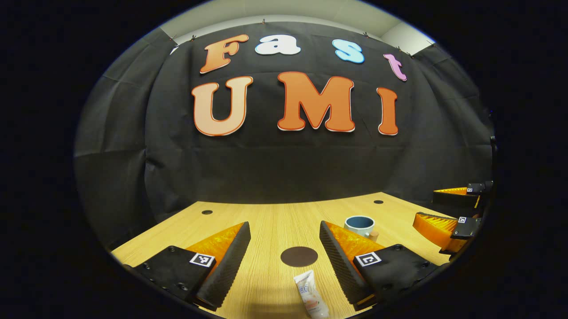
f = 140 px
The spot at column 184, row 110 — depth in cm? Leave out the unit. 60.6
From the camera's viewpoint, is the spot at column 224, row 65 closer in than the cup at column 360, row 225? No.
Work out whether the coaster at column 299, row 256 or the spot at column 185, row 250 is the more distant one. coaster at column 299, row 256
